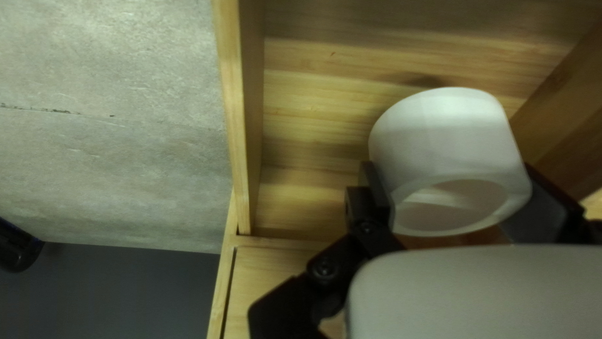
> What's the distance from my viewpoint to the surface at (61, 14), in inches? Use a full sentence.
The camera sees the surface at (61, 14) at a depth of 6.4 inches.
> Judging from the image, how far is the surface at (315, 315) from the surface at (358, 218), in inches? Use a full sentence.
In the real scene, the surface at (315, 315) and the surface at (358, 218) are separated by 1.5 inches, point to point.
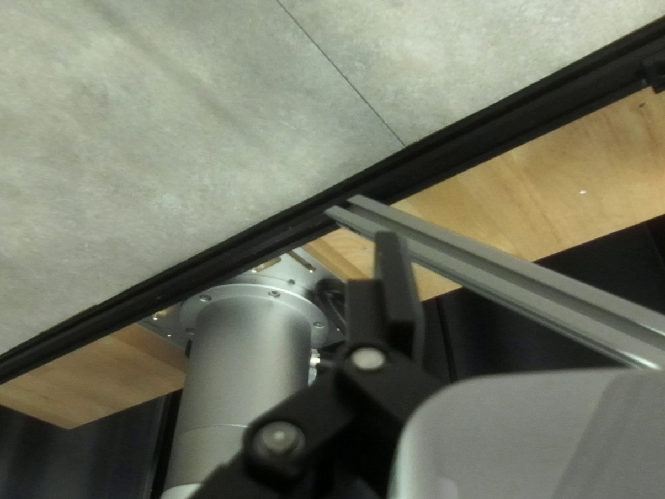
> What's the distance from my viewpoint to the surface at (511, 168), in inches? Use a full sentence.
The camera sees the surface at (511, 168) at a depth of 14.5 inches.
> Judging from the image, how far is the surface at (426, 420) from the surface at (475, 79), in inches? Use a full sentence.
In the real scene, the surface at (426, 420) and the surface at (475, 79) are separated by 10.5 inches, point to point.
